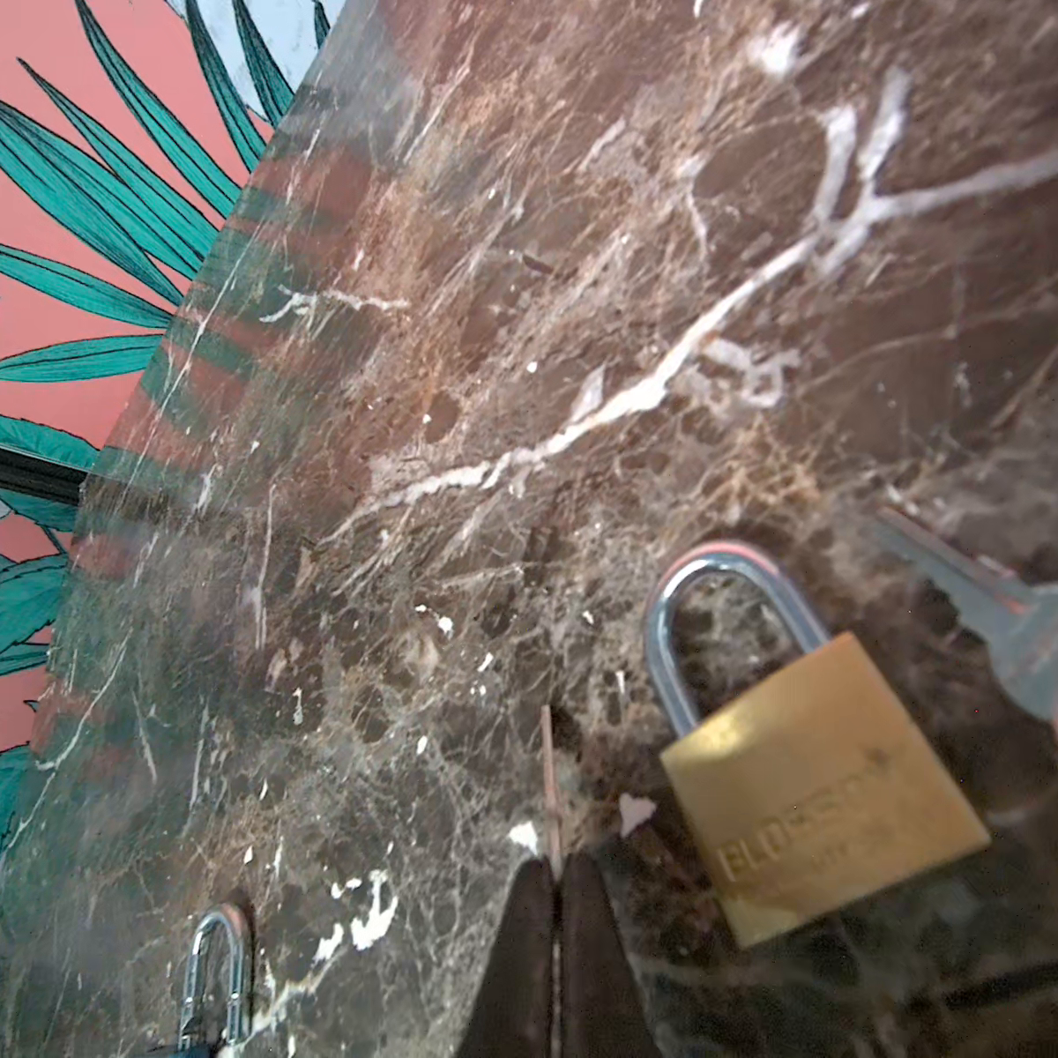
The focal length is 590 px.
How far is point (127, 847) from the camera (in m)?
0.290
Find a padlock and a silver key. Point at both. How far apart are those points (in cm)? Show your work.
Padlock: pixel (824, 806), depth ≈ 7.7 cm
Silver key: pixel (1054, 629), depth ≈ 7.0 cm
Offset in the image plane ≈ 3.3 cm
Depth offset = 7.7 - 7.0 = 0.7 cm
Distance = √(offset in the image plane² + depth offset²) = √(3.3² + 0.7²) = 3.4 cm
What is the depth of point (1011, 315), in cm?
8.3
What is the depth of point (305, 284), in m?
0.295
